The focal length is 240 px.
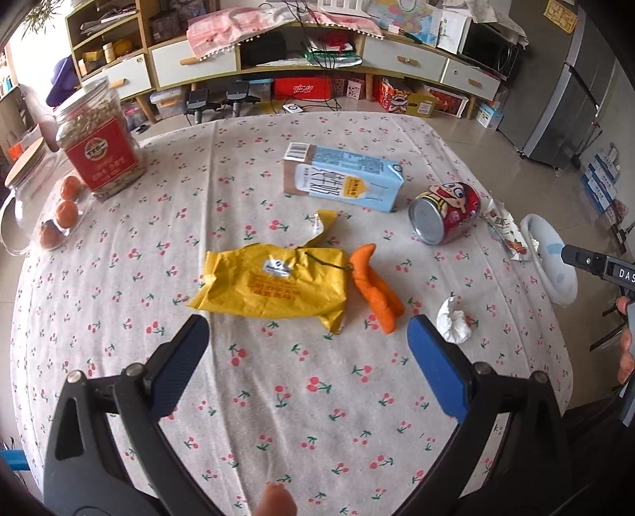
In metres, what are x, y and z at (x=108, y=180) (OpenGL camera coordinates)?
(-0.260, 0.091, -0.231)

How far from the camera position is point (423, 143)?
340 mm

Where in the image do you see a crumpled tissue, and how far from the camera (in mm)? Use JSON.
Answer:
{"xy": [453, 324], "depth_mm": 178}

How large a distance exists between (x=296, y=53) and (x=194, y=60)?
0.472 meters

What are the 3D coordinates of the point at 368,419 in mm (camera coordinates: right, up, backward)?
(47, -131, -151)

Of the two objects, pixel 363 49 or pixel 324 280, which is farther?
pixel 363 49

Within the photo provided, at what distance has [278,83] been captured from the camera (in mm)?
954

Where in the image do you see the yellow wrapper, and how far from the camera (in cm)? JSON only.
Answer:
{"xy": [274, 286], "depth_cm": 19.1}

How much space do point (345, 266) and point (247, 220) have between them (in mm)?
109

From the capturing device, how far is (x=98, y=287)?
0.184 m

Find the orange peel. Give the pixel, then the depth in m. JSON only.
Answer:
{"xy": [373, 288], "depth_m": 0.188}

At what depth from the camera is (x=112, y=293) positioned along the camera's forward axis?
0.601ft

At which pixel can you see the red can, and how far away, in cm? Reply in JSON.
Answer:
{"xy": [445, 216], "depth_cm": 20.1}

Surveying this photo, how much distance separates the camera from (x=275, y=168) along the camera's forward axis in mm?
282

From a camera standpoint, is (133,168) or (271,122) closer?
(133,168)

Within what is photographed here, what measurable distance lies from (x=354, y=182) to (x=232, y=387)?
21.1cm

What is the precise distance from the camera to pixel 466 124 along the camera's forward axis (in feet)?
3.741

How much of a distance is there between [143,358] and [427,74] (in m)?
1.467

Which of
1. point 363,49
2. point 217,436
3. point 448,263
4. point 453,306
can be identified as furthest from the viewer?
point 363,49

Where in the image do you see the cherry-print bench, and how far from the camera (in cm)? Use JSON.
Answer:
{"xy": [318, 417], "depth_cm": 15.2}

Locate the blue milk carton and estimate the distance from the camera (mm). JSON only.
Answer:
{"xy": [341, 177], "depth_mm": 227}

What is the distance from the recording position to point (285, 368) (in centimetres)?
17.1

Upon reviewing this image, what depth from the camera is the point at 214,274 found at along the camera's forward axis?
0.596 feet
